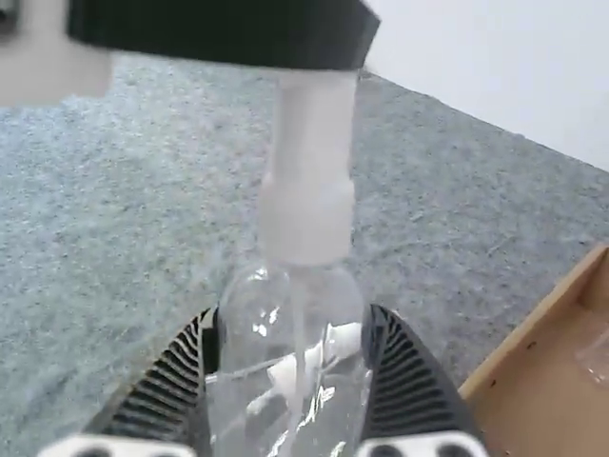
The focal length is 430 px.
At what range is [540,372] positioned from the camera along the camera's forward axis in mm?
251

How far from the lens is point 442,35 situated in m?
0.429

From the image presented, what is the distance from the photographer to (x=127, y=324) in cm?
25.7

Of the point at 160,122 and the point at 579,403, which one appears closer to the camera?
the point at 579,403

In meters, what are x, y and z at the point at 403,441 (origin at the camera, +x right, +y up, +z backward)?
(0.016, -0.037, -0.075)

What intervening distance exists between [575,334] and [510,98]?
0.244 metres

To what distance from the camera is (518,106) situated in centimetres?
41.5

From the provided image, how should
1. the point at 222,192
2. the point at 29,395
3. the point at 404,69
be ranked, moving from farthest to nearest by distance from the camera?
the point at 404,69
the point at 222,192
the point at 29,395

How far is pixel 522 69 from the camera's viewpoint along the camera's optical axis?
0.393 m

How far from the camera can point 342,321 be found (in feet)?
0.398

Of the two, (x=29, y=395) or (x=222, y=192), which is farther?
(x=222, y=192)

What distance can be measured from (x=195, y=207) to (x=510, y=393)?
243mm

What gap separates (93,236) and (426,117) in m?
0.314

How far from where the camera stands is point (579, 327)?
27.2 centimetres

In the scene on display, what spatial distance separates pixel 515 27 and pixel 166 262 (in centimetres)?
35.2

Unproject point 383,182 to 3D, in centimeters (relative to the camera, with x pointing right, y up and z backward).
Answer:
(5.8, 3.9, -35.6)

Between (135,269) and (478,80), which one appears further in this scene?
(478,80)

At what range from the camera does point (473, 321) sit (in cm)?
26.9

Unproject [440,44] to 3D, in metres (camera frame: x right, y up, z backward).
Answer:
(0.128, 0.187, -0.436)

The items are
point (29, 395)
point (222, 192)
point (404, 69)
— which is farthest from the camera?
point (404, 69)

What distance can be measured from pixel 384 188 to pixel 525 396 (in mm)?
178

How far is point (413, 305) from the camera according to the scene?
10.92 inches

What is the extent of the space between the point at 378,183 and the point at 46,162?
0.277m
